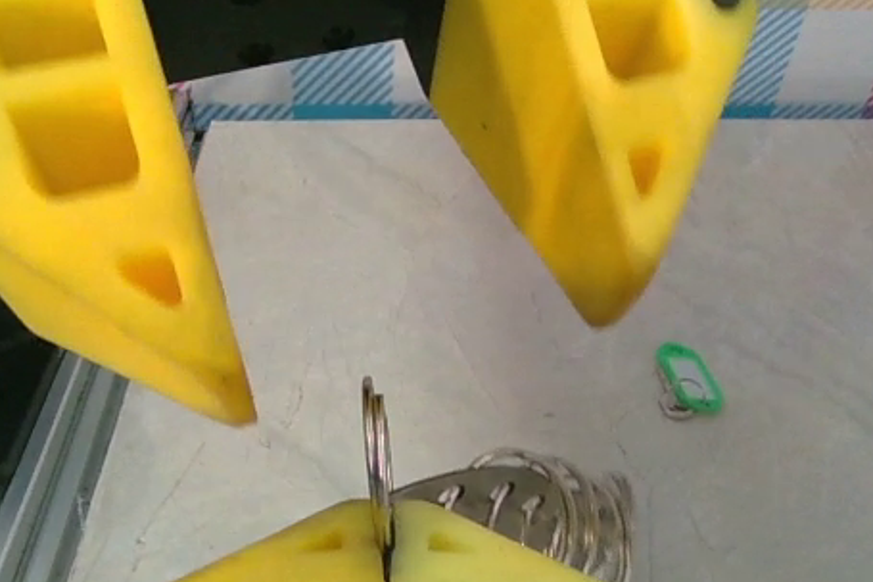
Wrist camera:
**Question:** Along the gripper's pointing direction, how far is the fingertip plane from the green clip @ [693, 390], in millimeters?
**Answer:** 230 millimeters.

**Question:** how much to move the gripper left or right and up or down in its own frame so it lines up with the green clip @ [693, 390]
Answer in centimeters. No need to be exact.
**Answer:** It's 15 centimeters to the right and 14 centimeters down in the gripper's frame.

